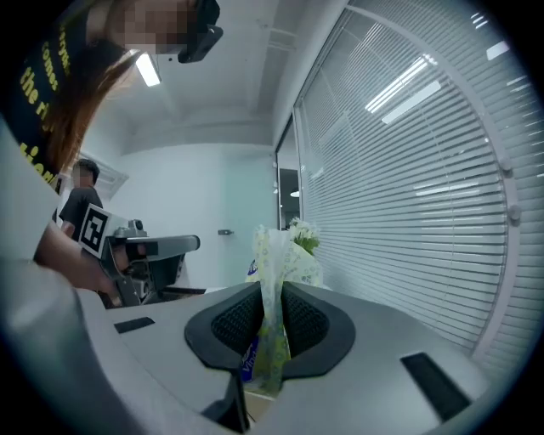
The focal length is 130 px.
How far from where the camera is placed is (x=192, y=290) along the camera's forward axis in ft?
5.738

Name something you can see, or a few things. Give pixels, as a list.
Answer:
- packet [274, 253]

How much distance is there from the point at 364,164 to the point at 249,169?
68.78 inches

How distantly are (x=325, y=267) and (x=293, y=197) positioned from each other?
165.4 cm

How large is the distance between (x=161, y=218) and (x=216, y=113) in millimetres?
2189

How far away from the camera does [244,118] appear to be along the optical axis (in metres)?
2.092

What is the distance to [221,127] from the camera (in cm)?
200.4

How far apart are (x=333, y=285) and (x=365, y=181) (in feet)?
1.978

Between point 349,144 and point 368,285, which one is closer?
point 368,285

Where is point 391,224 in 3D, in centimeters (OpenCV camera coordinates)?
(42.6, 2.3, 36.7)

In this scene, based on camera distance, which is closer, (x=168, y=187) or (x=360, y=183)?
(x=360, y=183)

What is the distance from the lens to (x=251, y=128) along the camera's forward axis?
2.111 metres

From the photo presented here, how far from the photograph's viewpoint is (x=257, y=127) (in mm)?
2135

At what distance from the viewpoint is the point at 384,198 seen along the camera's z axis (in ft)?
1.299

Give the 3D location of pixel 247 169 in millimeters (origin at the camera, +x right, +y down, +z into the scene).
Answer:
(-398, -773, 1944)

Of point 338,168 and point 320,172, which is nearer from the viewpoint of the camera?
point 338,168

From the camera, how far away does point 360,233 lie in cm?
51.4

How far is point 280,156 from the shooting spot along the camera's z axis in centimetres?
208.3
